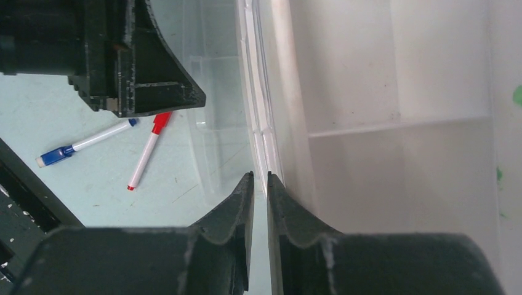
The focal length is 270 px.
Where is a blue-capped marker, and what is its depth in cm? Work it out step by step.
Location: (64, 152)
Opposite edges: (38, 163), (137, 121)
Size in the image = √((137 − 38)² + (163 − 121)²) = 108 px
True size ≈ 11.3 cm
Depth = focal length × true size / size in the image = 270 × 11.3 / 108 = 28.2 cm
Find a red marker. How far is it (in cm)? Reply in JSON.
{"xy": [154, 135], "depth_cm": 30.0}
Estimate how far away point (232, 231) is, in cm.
7.2
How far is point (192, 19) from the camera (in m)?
0.30
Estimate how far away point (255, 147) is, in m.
0.32
